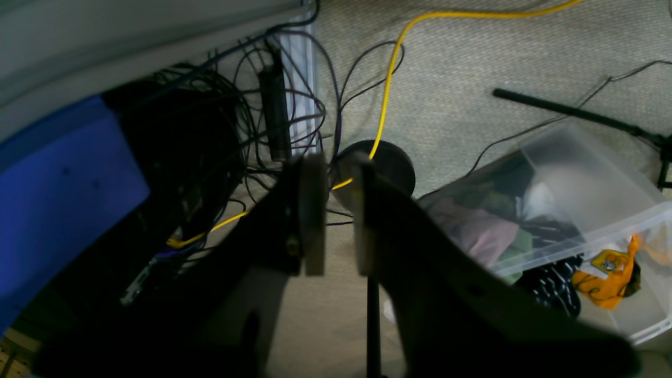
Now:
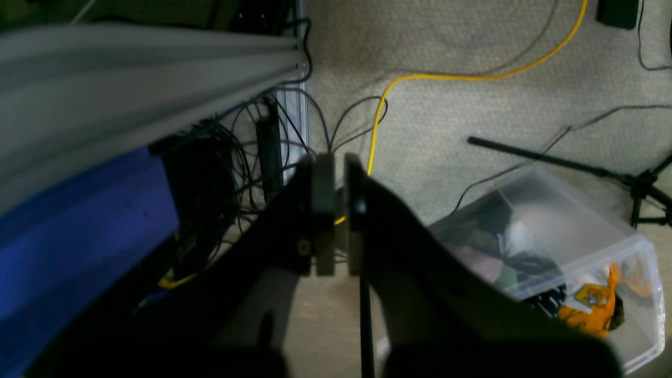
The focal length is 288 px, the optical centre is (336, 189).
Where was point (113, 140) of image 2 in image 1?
[52, 88]
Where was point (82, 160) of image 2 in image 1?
[9, 115]
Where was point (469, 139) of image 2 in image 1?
[494, 92]
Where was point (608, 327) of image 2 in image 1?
[622, 294]
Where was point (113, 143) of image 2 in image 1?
[54, 92]
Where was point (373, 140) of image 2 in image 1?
[386, 93]
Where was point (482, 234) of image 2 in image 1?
[498, 197]
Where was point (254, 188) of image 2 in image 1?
[260, 145]
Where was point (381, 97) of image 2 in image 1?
[397, 42]
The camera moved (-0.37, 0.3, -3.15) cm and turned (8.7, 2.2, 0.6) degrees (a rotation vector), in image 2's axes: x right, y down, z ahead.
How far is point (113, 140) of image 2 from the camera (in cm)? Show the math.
Same point in image 1: (52, 88)
Lens distortion: small
Without the rotation = (52, 88) rotated by (-8.7, -2.2, -0.6) degrees = (41, 135)
Shift in x = 41 - 113 = -72 px
Pixels from centre = 41 - 336 = -295 px
Depth = (focal length * move right - pixels from centre * move ahead) / shift = (288 * (-0.37) - (-295) * (-3.15)) / (-72) = (-106.56 - 929.25) / (-72) = -1035.81 / (-72) = 14.4 cm
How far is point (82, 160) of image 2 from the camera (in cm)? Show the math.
Same point in image 1: (9, 115)
Lens distortion: too large to triangulate
Estimated depth ~ 12.6 cm
